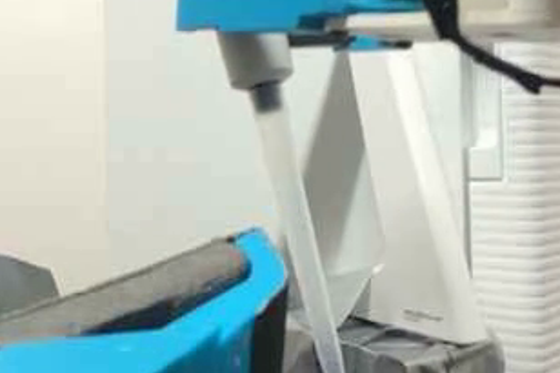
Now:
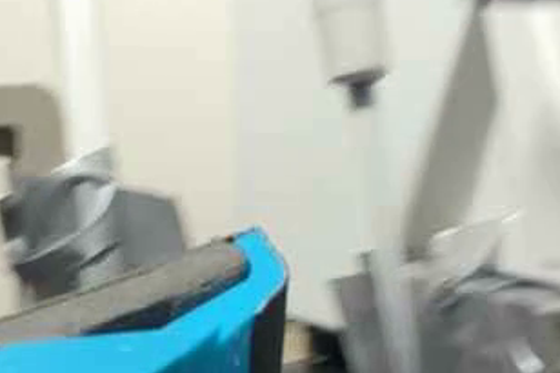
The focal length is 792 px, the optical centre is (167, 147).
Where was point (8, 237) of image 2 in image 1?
out of view
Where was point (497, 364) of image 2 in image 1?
out of view
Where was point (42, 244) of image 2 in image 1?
out of view
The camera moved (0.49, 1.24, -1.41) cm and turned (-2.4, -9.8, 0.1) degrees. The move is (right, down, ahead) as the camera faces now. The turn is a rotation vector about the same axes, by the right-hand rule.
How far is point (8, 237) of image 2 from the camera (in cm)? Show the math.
Match in image 1: out of view, so can't triangulate
Depth ≈ 37.5 cm
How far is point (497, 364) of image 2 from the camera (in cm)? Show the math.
Match in image 1: out of view, so can't triangulate
Depth ≈ 42.9 cm
